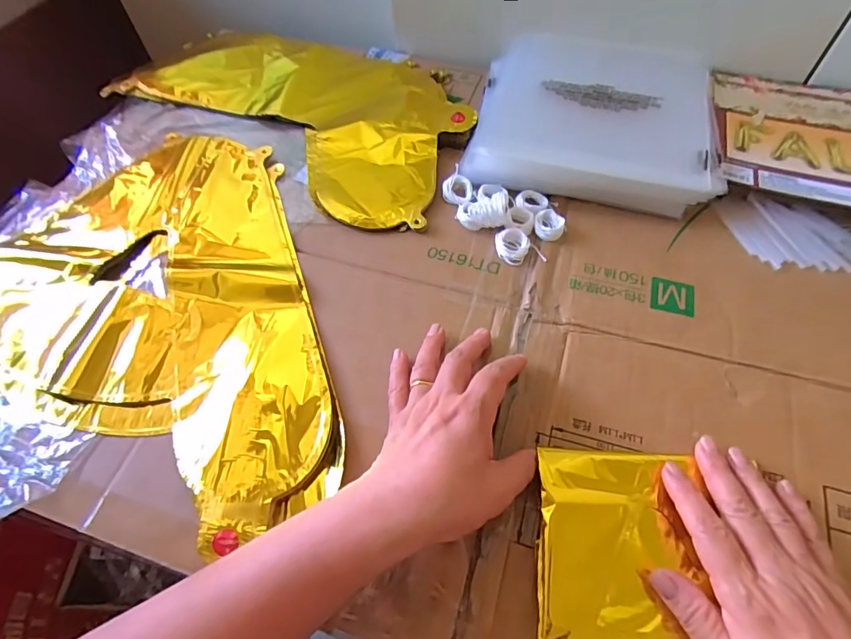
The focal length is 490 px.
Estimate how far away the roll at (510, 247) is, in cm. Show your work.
Edge pixels: (513, 227), (513, 266)
Actual size ≈ 3.3 cm
Apparent size = 266 − 227 = 39 px
Distance from the camera = focal length × actual size / apparent size = 490 × 3.3 / 39 = 41.5 cm
